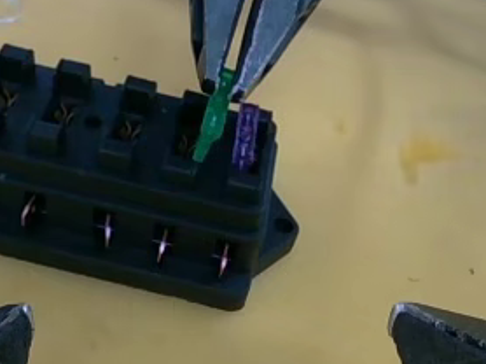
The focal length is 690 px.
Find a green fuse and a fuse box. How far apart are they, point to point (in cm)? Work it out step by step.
Green fuse: at (207, 135), depth ≈ 16.0 cm
Fuse box: at (86, 175), depth ≈ 16.1 cm
Gap across the image ≈ 2.9 cm
Depth gap = 16.1 - 16.0 = 0.1 cm
Straight-line distance = sqrt(gap across the image^2 + depth gap^2) = sqrt(2.9^2 + 0.1^2) = 2.9 cm
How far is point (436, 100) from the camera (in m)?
0.24
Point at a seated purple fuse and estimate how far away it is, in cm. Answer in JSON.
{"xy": [247, 135], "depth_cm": 16.0}
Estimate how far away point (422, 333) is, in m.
0.09
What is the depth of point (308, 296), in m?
0.18
